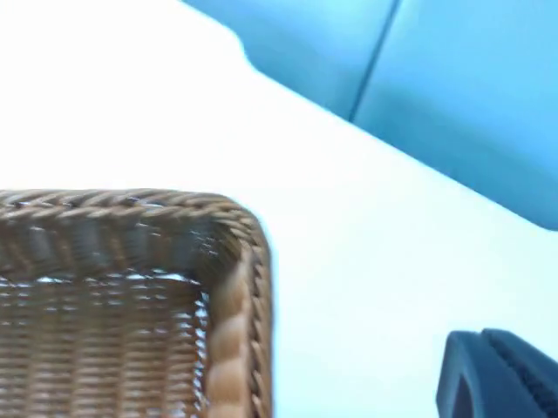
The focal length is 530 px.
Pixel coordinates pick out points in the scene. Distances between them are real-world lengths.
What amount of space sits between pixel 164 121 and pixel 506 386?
18.89 inches

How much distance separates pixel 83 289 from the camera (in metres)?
0.41

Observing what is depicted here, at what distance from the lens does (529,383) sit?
9.7cm

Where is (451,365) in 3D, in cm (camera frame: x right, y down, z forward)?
(3.7, 3.1, 11.6)

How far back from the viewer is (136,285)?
415mm

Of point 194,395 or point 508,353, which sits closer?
point 508,353

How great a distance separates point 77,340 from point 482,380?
14.10 inches

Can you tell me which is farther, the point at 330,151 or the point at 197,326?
the point at 330,151

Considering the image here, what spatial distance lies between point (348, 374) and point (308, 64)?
35.4 cm

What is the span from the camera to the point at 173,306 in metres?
0.41

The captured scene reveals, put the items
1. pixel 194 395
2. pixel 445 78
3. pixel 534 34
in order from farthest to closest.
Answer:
1. pixel 445 78
2. pixel 534 34
3. pixel 194 395

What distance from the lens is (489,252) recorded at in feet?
1.67

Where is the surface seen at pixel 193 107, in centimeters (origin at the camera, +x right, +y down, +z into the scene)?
(-8.5, -11.9, 54.1)

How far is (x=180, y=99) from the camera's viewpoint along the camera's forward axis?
543 millimetres

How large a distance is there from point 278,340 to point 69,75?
33.9 cm

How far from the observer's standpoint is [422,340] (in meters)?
0.46

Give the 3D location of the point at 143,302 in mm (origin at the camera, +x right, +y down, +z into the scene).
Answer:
(-104, 61, 413)

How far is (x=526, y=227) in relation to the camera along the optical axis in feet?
1.72

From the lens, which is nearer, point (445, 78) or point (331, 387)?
point (331, 387)

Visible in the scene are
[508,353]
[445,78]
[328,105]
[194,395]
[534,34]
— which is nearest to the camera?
[508,353]

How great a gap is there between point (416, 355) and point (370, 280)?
0.244 ft

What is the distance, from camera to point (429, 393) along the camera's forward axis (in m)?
0.44

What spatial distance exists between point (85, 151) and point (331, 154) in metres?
0.24
